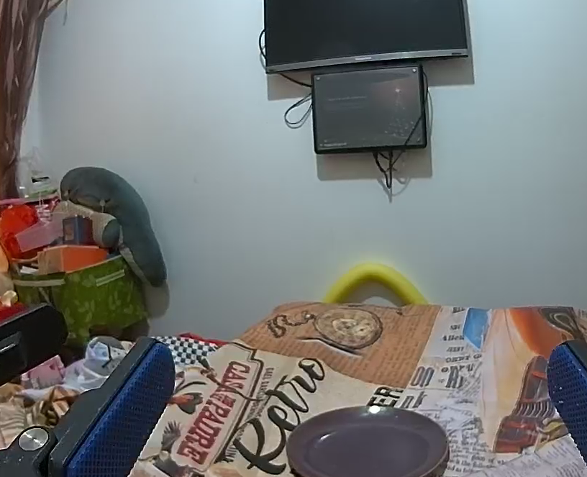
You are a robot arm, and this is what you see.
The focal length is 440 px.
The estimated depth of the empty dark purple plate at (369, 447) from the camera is 503 millimeters.
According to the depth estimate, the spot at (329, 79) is 1453 millimeters from the camera.
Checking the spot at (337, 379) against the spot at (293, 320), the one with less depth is the spot at (337, 379).
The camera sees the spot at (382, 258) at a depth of 1577 millimeters.
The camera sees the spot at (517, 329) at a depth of 702 millimeters.
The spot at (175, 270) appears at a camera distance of 1846 millimeters.
